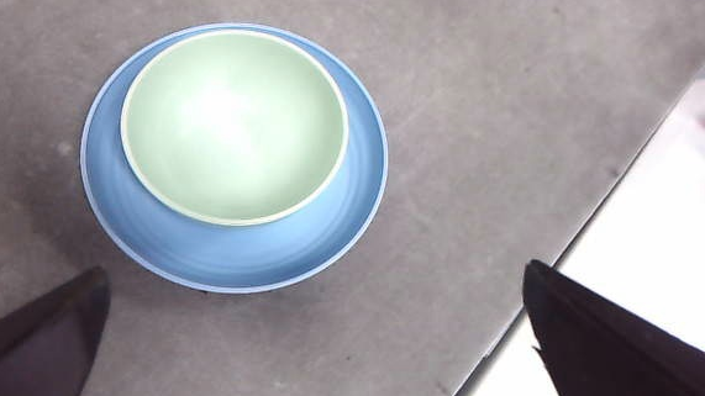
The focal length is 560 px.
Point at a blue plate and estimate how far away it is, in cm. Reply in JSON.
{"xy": [204, 255], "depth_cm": 35.1}
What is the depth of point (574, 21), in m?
0.510
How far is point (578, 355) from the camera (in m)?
0.099
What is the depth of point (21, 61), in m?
0.406
